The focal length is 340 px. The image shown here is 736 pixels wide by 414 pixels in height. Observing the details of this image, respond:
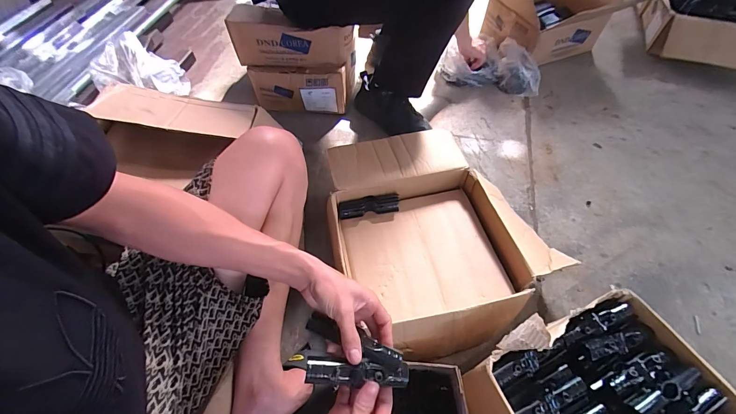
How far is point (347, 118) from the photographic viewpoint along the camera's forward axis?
102.1 centimetres

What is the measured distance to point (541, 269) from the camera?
615 mm

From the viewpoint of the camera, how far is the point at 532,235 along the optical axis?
71.8cm

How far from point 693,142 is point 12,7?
2.283m

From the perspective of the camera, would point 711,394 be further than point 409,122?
No

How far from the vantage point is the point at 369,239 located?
0.703m

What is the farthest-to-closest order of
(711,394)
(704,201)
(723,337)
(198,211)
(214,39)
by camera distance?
(214,39), (704,201), (723,337), (711,394), (198,211)

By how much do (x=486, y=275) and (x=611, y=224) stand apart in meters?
0.405

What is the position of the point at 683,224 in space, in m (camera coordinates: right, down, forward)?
(0.761, 0.043, 0.813)

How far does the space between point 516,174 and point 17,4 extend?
5.953 ft

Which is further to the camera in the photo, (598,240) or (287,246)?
(598,240)

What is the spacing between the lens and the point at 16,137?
9.20 inches

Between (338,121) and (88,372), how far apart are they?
85.8 cm

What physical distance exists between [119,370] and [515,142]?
992 mm

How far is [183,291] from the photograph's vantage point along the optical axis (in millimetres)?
431

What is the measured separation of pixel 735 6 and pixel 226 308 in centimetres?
166.7

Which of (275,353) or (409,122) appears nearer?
(275,353)

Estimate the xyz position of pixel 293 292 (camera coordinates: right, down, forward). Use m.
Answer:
(-0.153, 0.175, 0.690)

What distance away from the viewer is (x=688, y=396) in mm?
500

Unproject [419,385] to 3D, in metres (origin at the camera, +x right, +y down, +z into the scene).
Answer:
(0.091, 0.314, 0.593)

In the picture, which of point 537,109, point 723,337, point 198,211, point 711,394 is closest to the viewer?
point 198,211

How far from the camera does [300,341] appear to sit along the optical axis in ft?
2.177

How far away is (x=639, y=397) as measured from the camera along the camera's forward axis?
50.5 cm
